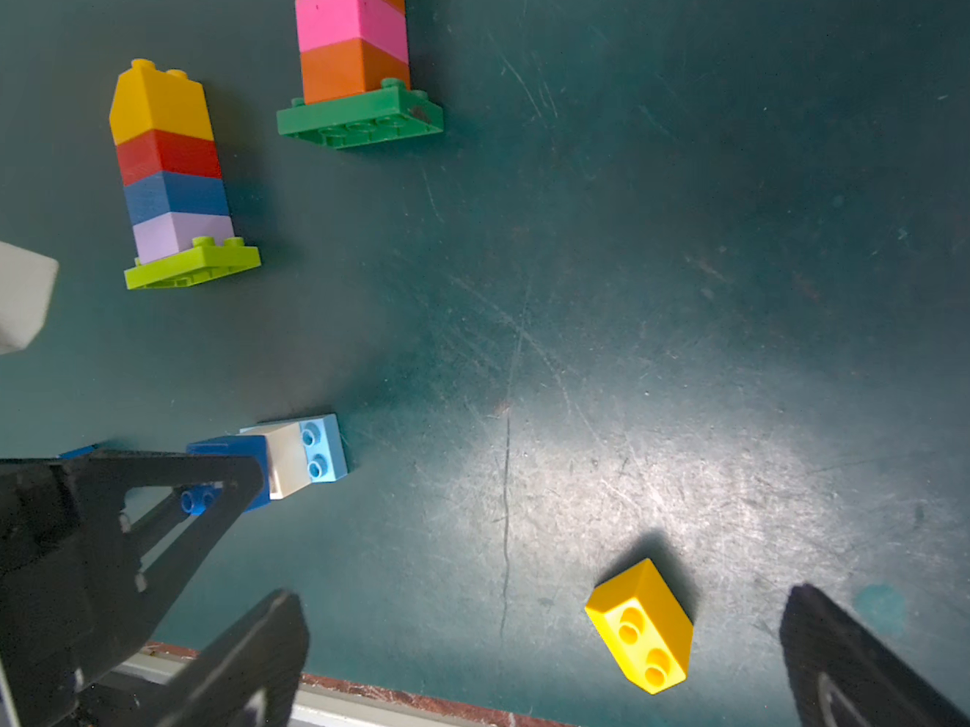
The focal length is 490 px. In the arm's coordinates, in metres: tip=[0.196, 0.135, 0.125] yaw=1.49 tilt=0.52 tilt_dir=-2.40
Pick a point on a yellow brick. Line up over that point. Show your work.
Yellow brick: pixel (636, 612)
Spot straight below the gripper: (647, 439)
Error right in the image ≈ 0.002 m
Error up in the image ≈ -0.054 m
Image right, in the arm's axes = (cos(yaw), sin(yaw)) = (cos(1.49), sin(1.49)) = (0.081, 0.997)
Image up, in the arm's axes = (-sin(yaw), cos(yaw)) = (-0.997, 0.081)
Move = error right × image right + error up × image up = 0.002 × (0.081, 0.997) + (-0.054) × (-0.997, 0.081) = (0.054, -0.002) m
Goal = tip + move = (0.196, 0.135) + (0.054, -0.002) = (0.250, 0.133) m
Distance to move = √(0.054² + (-0.002)²) = 0.054 m
Lined up before the move (within 0.02 m)? 0.054 ≥ 0.02, so no
